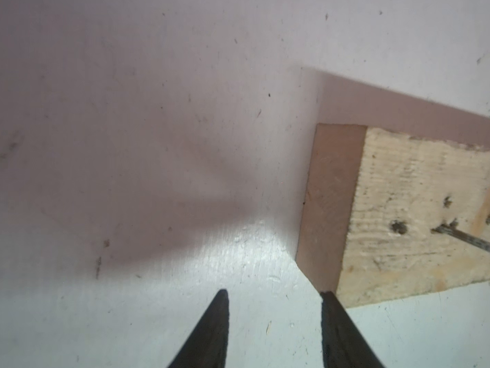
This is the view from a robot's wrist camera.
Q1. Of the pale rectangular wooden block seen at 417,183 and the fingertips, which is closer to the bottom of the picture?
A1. The fingertips.

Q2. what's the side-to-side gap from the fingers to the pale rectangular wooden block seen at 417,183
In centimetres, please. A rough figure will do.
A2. Right by 7cm.

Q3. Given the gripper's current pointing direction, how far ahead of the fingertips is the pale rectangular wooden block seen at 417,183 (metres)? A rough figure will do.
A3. Around 0.03m.

